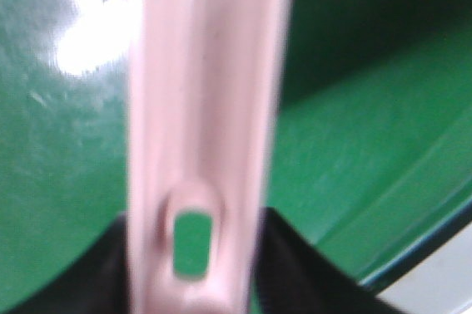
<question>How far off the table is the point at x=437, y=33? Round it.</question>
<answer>~0 centimetres.</answer>
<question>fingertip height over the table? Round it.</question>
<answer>~7 centimetres.</answer>
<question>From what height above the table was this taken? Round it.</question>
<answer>~16 centimetres.</answer>
